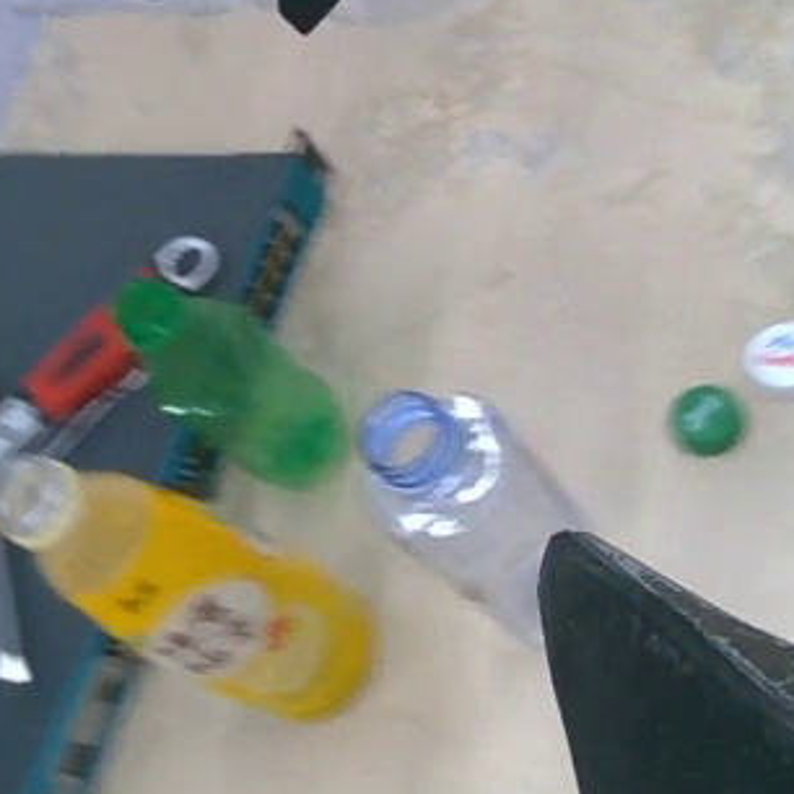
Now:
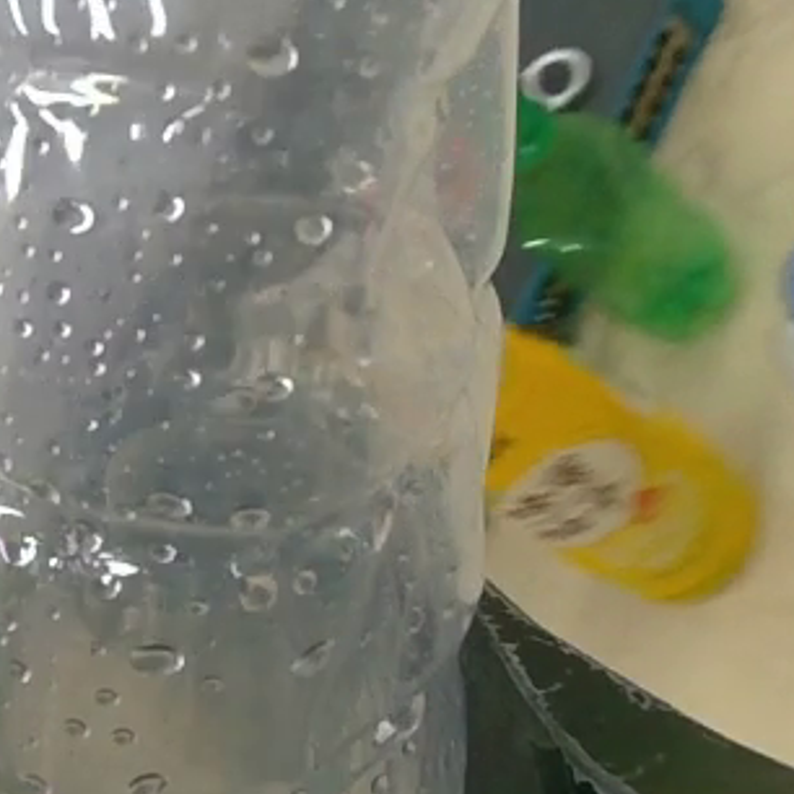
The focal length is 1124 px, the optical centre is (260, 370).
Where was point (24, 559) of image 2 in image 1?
moved
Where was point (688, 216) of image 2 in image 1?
[303, 381]
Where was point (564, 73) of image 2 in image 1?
[194, 258]
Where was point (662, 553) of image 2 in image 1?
[296, 677]
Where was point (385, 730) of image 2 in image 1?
moved
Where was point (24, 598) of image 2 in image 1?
moved
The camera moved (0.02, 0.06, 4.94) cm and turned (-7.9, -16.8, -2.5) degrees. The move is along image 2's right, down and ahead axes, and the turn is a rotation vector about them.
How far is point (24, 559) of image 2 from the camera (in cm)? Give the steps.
Match in image 1: it moved, so can't triangulate
Depth by eye ≈ 8.7 cm
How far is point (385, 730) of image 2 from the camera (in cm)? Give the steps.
Match in image 1: it moved, so can't triangulate
Depth by eye ≈ 10.0 cm
